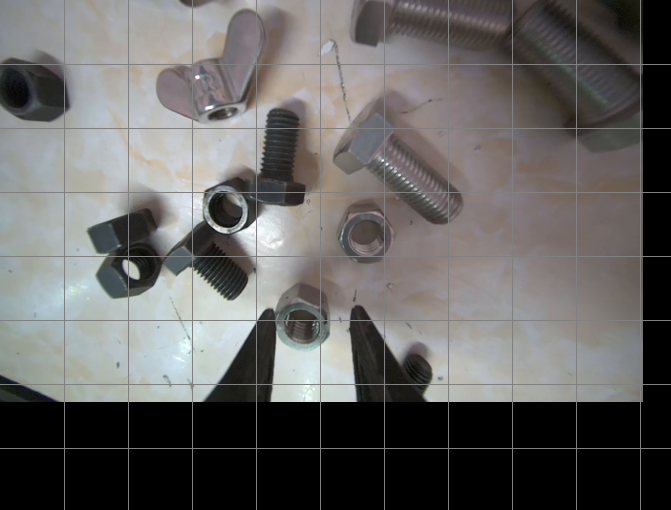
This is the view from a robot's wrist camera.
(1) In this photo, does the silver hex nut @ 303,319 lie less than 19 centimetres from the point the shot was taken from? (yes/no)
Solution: Yes.
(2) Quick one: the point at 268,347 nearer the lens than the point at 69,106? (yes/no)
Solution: Yes.
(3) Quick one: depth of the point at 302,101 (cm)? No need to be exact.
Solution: 10 centimetres.
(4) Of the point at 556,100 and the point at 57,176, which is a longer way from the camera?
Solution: The point at 57,176.
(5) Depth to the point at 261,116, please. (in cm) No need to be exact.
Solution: 10 centimetres.
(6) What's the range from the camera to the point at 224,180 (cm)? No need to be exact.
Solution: 10 centimetres.
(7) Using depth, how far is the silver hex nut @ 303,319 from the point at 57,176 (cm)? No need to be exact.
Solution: 14 centimetres.
